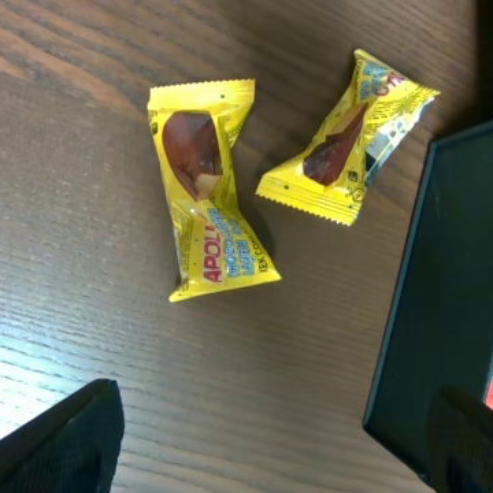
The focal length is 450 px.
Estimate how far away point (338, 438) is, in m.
0.260
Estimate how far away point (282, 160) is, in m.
0.250
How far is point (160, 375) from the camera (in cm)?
22.9
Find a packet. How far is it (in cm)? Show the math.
Location: (200, 110)
Endpoints: (201, 83), (225, 289)
Size in the image = √((225 − 201)² + (289 − 83)²) = 207 px
True size ≈ 10.1 cm
Distance = focal length × true size ÷ size in the image = 450 × 10.1 ÷ 207 = 22.0 cm
